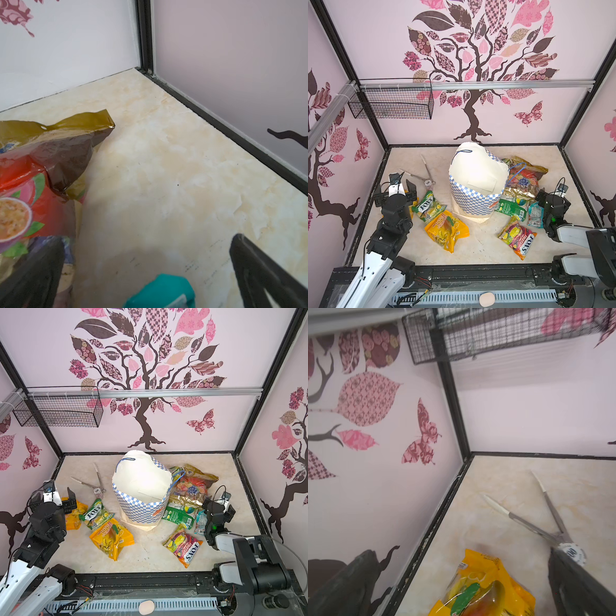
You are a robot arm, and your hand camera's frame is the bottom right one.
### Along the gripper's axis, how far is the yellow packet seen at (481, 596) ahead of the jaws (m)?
0.096 metres.

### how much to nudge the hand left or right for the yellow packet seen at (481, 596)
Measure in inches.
1.3 inches to the right.

